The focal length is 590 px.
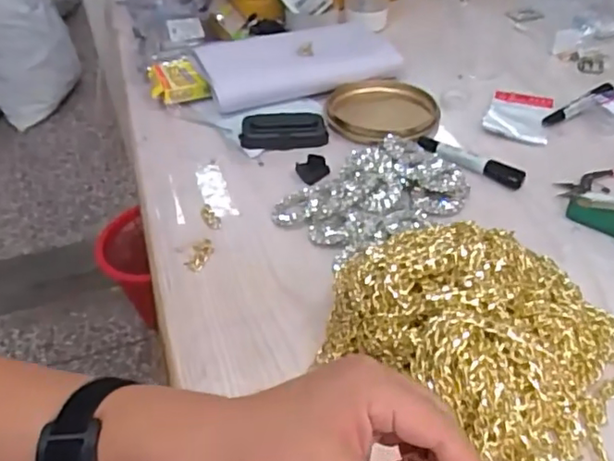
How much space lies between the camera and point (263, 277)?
584 millimetres

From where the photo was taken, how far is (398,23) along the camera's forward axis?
1.02 meters

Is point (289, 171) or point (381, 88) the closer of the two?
point (289, 171)

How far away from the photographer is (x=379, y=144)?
2.346 feet

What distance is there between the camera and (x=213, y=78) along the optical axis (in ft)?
2.63

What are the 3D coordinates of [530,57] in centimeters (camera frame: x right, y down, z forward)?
(37.1, -28.7, 96.9)

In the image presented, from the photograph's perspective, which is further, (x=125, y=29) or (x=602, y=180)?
(x=125, y=29)

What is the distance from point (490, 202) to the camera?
65.8 centimetres

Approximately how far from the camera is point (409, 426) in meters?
0.27

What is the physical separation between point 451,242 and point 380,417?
23.1 cm

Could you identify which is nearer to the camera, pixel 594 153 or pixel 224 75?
pixel 594 153

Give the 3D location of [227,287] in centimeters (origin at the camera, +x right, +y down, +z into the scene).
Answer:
(-7.8, 5.5, 57.9)

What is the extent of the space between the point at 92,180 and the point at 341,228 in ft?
5.02

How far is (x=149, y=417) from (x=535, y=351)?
0.909 feet

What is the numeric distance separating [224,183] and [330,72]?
0.24 metres

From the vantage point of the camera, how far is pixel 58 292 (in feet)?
5.08

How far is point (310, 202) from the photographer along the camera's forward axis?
0.64m

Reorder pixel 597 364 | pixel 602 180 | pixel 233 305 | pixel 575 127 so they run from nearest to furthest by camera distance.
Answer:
pixel 597 364, pixel 233 305, pixel 602 180, pixel 575 127

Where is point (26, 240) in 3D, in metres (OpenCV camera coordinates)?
(-0.813, 0.028, 1.751)

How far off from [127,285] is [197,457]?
1.07 metres

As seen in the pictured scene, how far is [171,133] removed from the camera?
0.78m

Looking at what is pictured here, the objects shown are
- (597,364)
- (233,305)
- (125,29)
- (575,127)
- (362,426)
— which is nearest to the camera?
(362,426)

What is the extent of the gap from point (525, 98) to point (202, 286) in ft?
1.71
